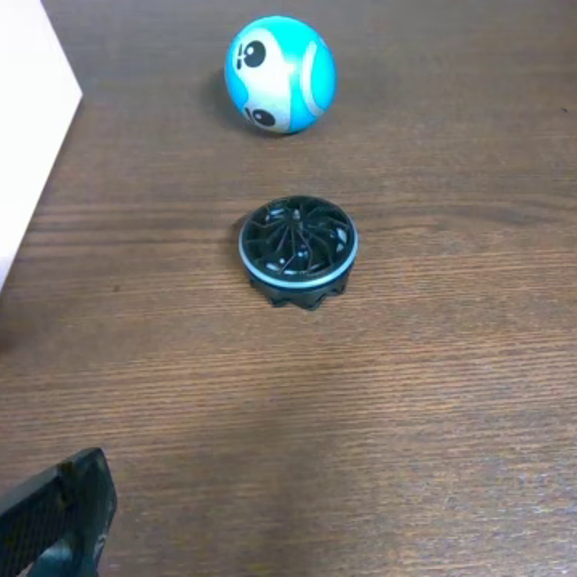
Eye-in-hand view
Find the offset of the blue ball at x=279, y=63 from the fingertip point, expressed in the gripper frame. No need to be exact. Reply in plain English.
=> Go 0.04 meters to the left, 0.07 meters up and 0.21 meters forward.
